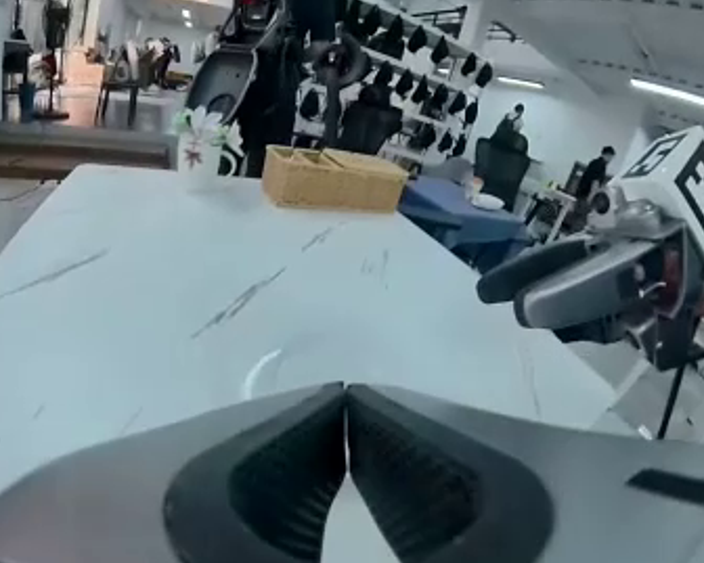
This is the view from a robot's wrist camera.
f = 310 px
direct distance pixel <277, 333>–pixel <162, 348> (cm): 10.9
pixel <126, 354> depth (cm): 23.4
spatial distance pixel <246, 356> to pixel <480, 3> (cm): 454.1
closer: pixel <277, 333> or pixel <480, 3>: pixel <277, 333>
